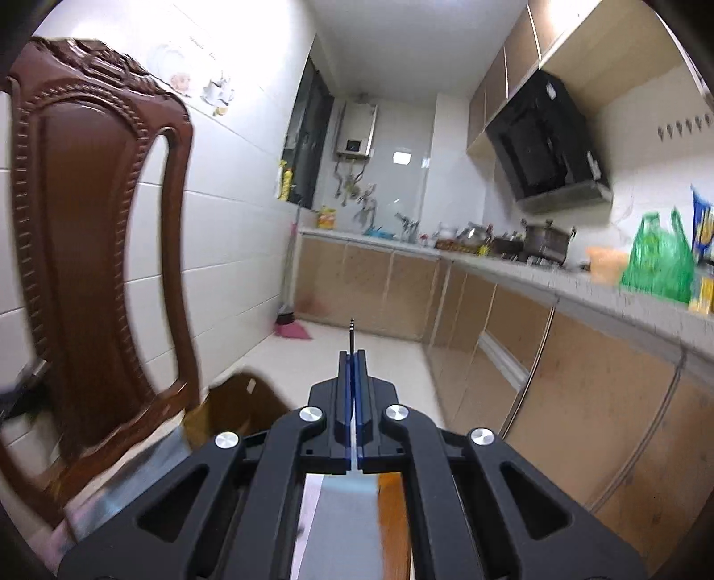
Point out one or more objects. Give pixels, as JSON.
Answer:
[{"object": "fork", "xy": [353, 333]}]

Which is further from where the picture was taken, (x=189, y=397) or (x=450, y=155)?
(x=450, y=155)

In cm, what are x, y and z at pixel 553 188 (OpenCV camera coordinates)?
(107.6, -54.6, 111.6)

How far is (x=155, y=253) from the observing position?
28.43 inches

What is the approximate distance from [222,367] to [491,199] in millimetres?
2321

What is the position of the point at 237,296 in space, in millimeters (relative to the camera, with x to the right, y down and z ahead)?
(-609, 32, 1353)

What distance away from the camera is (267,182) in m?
1.414

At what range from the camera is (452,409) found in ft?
3.569

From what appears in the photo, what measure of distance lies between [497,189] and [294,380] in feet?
6.860

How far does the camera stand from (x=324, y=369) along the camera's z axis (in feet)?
5.172

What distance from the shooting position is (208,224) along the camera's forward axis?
0.987 metres

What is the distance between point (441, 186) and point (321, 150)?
1233 millimetres

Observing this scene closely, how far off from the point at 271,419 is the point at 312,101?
2.489m

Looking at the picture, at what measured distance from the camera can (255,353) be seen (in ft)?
5.174

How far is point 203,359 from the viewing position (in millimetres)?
1102

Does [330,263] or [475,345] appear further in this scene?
[330,263]

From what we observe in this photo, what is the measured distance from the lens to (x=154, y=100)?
0.256 meters

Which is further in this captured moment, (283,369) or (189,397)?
(283,369)
